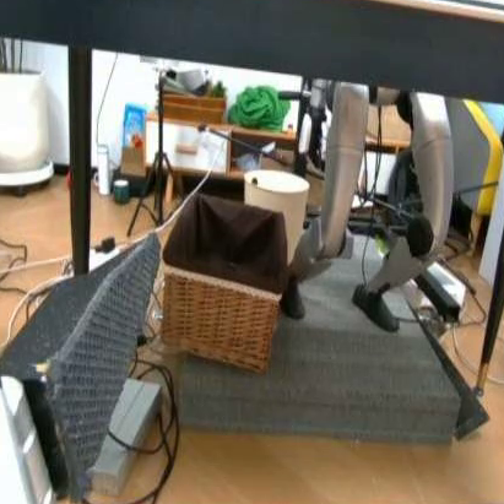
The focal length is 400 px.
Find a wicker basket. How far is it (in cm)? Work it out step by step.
Pixel: (220, 319)
Edge pixels: (164, 305), (273, 334)
Span in pixels = sqrt((273 - 164)^2 + (334 - 305)^2) = 113 px
Actual span: about 28.7 cm
Depth = focal length * actual span / span in pixels = 400 * 28.7 / 113 = 101.6 cm
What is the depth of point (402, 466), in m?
1.039
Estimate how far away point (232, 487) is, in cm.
93.4
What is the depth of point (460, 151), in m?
2.356
